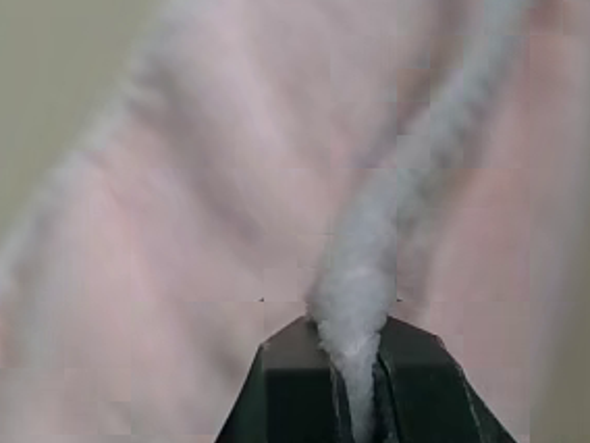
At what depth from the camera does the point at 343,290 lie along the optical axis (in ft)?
0.296

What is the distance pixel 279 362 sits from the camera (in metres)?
0.079

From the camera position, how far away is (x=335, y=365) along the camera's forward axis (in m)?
0.079

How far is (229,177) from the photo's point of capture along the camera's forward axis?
0.173 metres

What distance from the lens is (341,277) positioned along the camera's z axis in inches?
3.66
